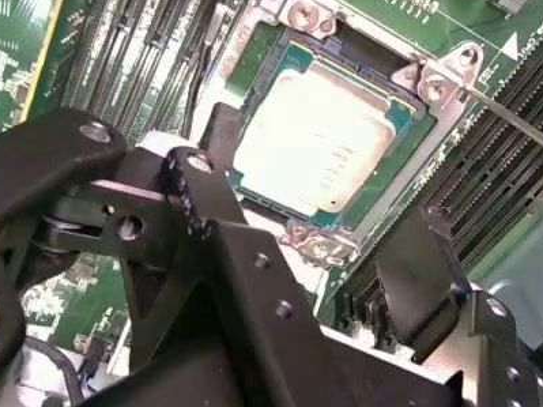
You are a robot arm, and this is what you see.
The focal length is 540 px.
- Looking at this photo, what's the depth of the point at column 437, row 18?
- approximately 6.2 in
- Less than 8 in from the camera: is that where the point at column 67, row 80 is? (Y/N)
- Y
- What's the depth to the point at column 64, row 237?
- approximately 3.8 in
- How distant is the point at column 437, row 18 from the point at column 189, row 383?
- approximately 5.2 in
